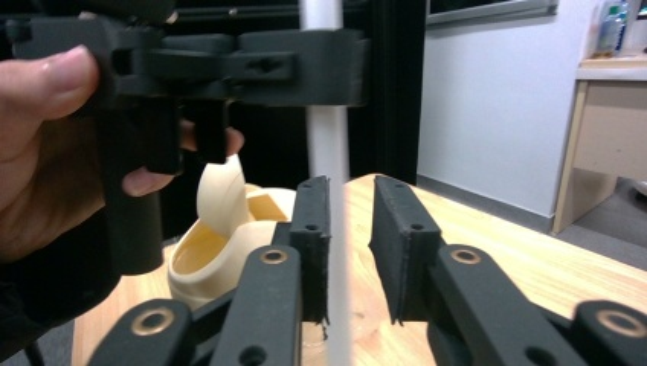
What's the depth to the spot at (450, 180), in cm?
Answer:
183.9 cm
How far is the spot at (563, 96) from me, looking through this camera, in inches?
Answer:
49.5 in
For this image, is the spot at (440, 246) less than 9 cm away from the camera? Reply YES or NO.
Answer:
YES
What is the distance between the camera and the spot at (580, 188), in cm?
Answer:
143.1 cm
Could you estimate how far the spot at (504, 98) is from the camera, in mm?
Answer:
1452 mm
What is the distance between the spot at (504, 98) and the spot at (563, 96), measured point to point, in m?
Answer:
0.233 m
